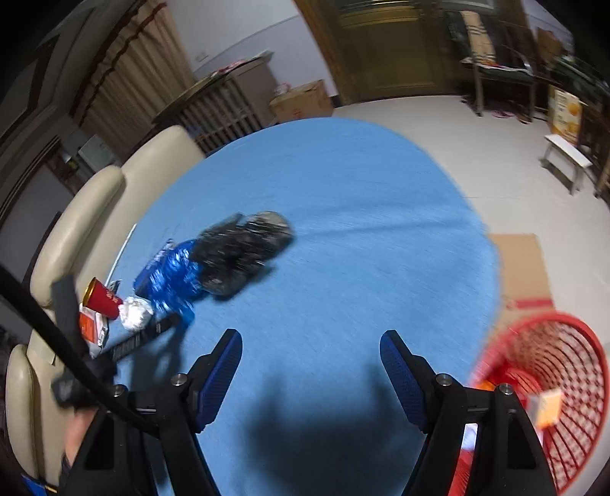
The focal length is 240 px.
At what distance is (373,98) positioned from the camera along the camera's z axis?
73.60 inches

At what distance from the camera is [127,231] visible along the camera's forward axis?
60.5 cm

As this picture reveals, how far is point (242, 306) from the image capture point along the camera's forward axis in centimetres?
24.8

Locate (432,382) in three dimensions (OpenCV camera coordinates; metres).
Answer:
(0.046, 0.042, 0.071)

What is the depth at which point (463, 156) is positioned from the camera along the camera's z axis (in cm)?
104.9

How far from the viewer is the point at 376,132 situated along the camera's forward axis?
345 millimetres

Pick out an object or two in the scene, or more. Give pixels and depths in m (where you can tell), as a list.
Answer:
- cardboard sheet (523, 263)
- red mesh basket (553, 385)
- black bag (239, 251): 0.223 m
- blue bag (171, 275): 0.246 m

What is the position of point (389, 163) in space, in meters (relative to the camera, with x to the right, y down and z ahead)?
(0.111, -0.144, 0.286)

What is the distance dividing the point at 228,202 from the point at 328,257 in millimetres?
253

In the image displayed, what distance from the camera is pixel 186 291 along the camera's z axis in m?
0.253

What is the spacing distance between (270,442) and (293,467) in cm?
3.1

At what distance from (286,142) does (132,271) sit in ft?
1.517

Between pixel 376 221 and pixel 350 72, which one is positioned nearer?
pixel 376 221

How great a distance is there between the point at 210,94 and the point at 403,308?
2.180 metres

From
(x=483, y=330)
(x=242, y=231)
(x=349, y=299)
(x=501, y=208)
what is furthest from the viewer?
(x=501, y=208)

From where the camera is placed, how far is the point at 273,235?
9.49 inches

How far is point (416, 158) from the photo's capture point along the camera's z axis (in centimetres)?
27.2

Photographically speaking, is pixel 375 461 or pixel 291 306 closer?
pixel 375 461
